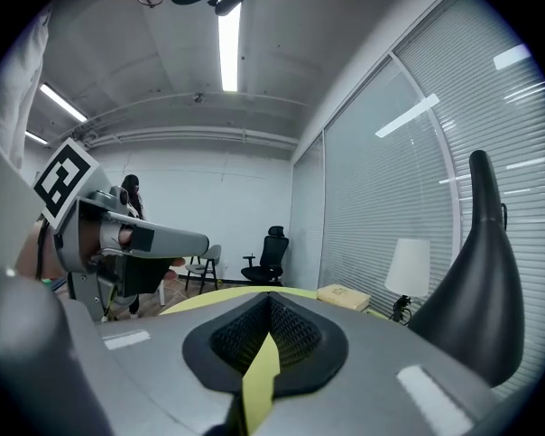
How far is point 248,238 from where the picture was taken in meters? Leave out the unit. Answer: 2.53
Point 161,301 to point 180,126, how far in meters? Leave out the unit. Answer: 2.74
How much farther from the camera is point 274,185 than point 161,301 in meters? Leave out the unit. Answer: 1.44
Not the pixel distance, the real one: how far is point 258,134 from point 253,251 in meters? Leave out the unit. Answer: 2.13
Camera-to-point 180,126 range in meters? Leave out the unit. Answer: 1.85
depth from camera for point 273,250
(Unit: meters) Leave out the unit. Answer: 2.25
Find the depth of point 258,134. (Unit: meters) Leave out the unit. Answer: 2.18
